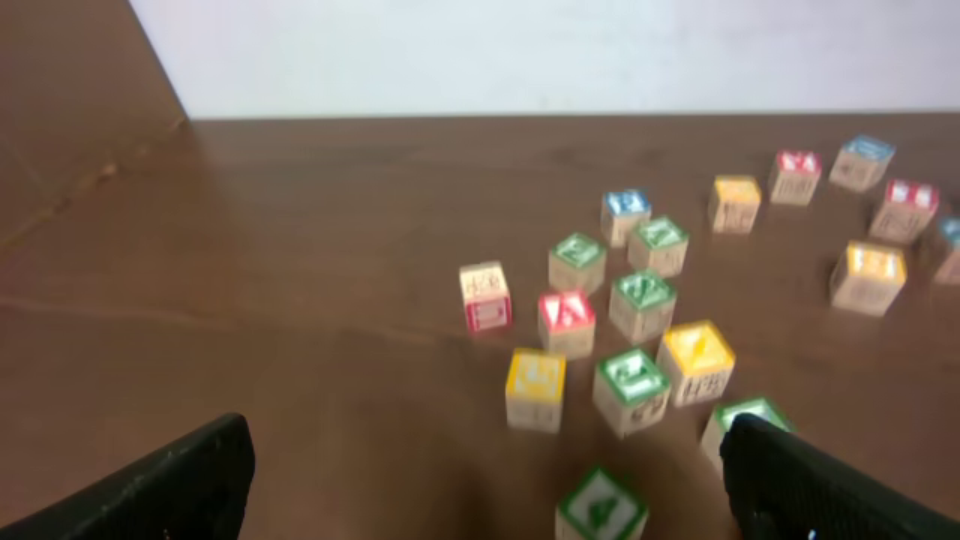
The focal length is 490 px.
**Question:** Left of the end effector or right of it, where's the yellow block near (537,368)?
a. left
b. right
**Answer:** b

**Question:** If the gripper moves 200mm in the direction it points, is it still short of the green block near (632,374), or not?
a. Yes
b. No
**Answer:** b

**Question:** Robot, how far forward along the gripper's pointing direction is the red-edged block near (911,194) from your fingertips?
a. 783mm
b. 275mm
c. 464mm
d. 1322mm
**Answer:** b

**Question:** Is the red-edged block near (911,194) on the left or right of the gripper as seen in the photo?
a. left
b. right
**Answer:** b

**Question:** Which way is the green block near (632,374) from the gripper, left or right?
a. right
b. left
**Answer:** a

**Question:** Could you estimate how far the yellow block near (537,368) is from the camera?
a. 146mm
b. 271mm
**Answer:** b

